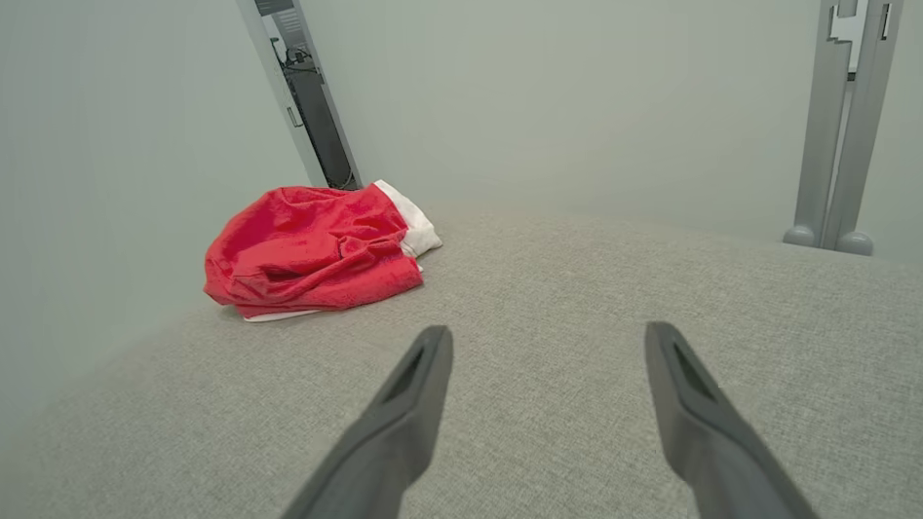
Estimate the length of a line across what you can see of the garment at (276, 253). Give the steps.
True size ~ 16.3 cm
Edges: (206, 264), (404, 235)
Apparent size = sqrt((404 - 206)**2 + (264 - 235)**2) = 200 px
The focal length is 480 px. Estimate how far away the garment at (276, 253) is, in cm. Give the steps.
Depth = focal length * true size / apparent size = 480 * 16.3 / 200 = 39.1 cm
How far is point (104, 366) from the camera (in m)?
0.40
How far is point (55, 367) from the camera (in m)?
0.68
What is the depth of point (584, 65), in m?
0.71
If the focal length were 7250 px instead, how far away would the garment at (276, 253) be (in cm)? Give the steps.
Depth = focal length * true size / apparent size = 7250 * 16.3 / 200 = 590.9 cm
